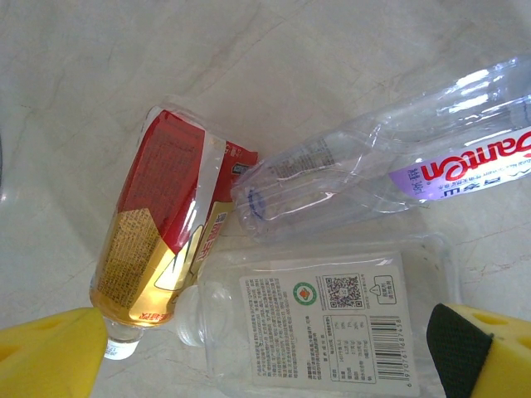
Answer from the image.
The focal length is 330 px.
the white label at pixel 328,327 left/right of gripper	right
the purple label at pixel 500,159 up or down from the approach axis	up
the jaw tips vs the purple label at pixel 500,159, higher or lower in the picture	lower
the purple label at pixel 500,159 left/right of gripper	right
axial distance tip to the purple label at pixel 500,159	6.1cm
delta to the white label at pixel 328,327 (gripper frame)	right by 3.2cm; down by 5.6cm; forward by 5.0cm
